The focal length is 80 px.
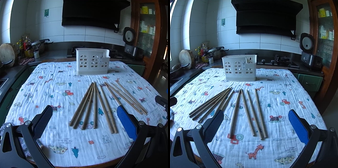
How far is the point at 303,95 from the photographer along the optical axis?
0.333 metres

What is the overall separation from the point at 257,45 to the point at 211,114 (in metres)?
1.183

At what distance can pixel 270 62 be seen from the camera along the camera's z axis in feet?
2.993

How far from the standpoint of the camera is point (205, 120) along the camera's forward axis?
0.218 metres

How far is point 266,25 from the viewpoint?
92.0cm

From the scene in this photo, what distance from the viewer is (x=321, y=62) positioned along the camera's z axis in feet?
2.395

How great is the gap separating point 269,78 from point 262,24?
914 mm

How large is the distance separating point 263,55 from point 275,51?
0.216m

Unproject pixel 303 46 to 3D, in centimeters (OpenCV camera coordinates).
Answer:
(71.3, -56.1, 90.9)

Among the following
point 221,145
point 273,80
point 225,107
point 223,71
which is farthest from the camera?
point 223,71

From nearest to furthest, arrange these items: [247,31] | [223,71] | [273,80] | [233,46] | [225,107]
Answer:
[225,107], [273,80], [223,71], [247,31], [233,46]

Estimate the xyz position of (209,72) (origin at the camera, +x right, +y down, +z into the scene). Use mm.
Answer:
(-390, -103, 617)

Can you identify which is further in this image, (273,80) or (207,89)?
(273,80)

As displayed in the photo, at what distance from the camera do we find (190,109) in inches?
9.82

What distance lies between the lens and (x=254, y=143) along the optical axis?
16.3 centimetres

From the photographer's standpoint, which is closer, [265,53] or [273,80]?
[273,80]

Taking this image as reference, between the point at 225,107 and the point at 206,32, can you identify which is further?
the point at 206,32

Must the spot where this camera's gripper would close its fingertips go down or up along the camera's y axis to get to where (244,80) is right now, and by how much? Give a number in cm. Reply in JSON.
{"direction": "up", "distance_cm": 6.2}

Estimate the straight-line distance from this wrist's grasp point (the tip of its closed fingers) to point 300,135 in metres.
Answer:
0.081

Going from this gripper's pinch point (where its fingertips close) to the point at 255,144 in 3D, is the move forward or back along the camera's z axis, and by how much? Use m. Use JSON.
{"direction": "forward", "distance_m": 0.033}

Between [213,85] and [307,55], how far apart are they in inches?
41.84

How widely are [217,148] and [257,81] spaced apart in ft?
1.278

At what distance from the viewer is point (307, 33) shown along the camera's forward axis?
79.4 centimetres

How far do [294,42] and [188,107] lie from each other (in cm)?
146.9

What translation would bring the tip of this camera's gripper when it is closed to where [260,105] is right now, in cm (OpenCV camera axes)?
(2.2, 3.8, 16.3)

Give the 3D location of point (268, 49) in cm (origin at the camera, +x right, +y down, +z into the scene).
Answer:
(23.1, -55.2, 117.1)

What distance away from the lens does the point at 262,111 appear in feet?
0.877
